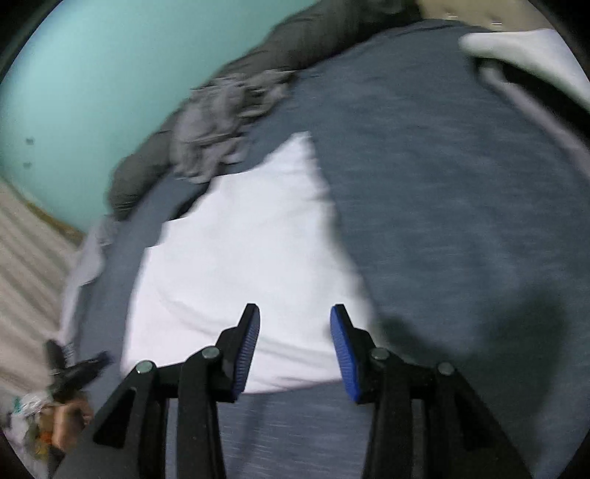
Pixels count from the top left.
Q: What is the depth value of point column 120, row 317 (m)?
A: About 0.501 m
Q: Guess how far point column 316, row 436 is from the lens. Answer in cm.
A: About 12.9 cm
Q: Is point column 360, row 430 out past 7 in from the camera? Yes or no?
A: No
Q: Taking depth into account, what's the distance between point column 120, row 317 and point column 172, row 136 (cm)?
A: About 78.6 cm
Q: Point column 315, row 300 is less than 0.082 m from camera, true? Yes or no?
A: No
